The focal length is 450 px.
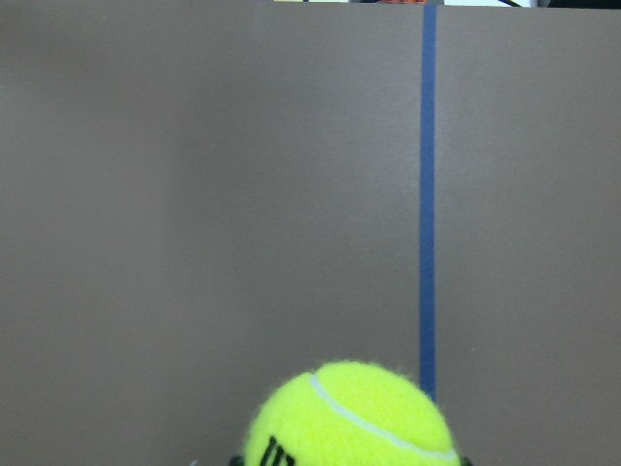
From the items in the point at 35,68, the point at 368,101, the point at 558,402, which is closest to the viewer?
the point at 558,402

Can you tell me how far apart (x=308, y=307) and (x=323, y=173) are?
0.321ft

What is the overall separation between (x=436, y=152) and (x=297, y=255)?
12.6 cm

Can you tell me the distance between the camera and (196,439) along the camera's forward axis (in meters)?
0.287

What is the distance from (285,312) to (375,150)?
0.133 m

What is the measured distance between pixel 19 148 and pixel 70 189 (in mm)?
58

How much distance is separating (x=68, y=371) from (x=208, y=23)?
0.283 metres

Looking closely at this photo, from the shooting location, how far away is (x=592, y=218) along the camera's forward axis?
1.010ft

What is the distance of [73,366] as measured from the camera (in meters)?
0.303

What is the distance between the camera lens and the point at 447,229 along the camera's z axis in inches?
12.27

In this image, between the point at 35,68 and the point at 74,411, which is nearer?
the point at 74,411

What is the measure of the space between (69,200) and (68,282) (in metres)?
0.061

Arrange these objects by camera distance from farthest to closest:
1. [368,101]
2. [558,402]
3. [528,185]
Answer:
[368,101] → [528,185] → [558,402]

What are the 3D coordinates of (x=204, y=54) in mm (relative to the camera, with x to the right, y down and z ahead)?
(-85, -141, 358)

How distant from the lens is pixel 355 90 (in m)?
0.343

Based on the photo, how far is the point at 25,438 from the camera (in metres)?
0.293

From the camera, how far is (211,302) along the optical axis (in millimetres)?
308

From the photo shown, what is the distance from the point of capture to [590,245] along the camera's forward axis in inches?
11.94

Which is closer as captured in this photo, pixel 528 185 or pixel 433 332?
pixel 433 332

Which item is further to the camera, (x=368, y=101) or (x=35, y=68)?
(x=35, y=68)

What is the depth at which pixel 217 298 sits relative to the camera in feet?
1.013

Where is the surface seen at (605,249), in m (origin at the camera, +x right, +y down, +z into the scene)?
(0.200, 0.012, 0.302)

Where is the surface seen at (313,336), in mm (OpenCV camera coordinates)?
(2, 70, 299)
